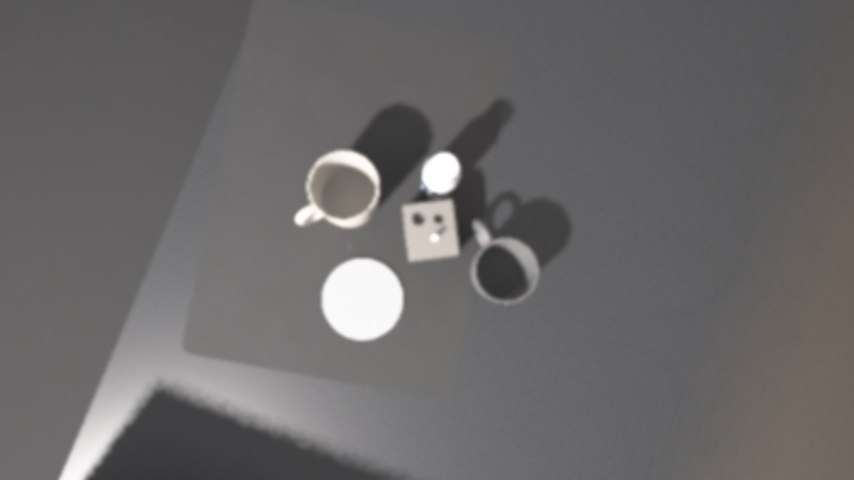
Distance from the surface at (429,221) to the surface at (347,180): 133 mm
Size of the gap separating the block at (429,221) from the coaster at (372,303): 25 mm
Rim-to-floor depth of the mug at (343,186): 93 mm
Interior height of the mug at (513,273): 68 mm
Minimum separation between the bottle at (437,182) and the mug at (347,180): 55 mm
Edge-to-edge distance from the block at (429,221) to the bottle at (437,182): 10 mm
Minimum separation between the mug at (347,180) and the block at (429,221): 31 mm
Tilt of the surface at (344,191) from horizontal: 0°
